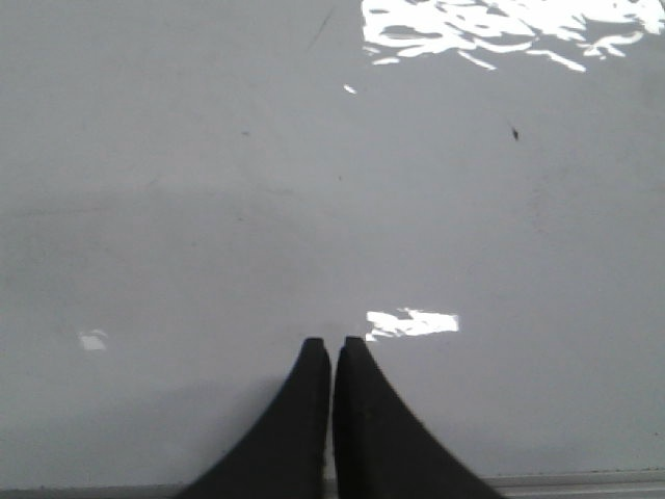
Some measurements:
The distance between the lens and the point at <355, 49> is 6 in.
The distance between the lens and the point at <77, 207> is 6 in.
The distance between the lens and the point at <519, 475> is 6 in.
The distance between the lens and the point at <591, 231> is 6 in.
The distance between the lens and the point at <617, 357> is 6 in.
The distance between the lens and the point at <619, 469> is 6 in.
